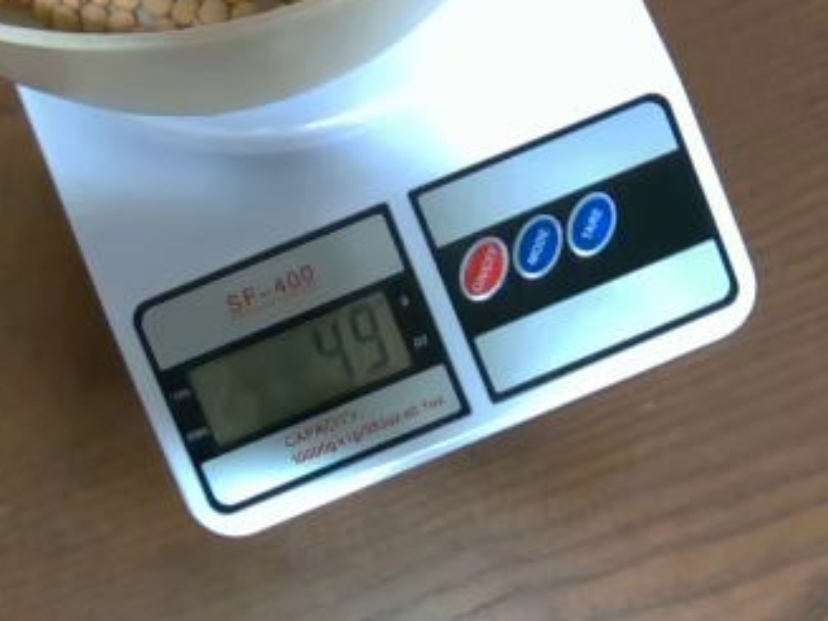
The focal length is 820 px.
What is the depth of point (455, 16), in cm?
19.7
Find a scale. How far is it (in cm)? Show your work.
Location: (410, 251)
Edge pixels: (109, 322), (683, 93)
Size in pixels = √((683 - 109)² + (322 - 93)²) = 618 px
True size ≈ 15.0 cm
Distance from the camera = focal length × true size / size in pixels = 820 × 15.0 / 618 = 19.9 cm
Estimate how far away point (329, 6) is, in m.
0.118
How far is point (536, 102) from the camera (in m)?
0.198
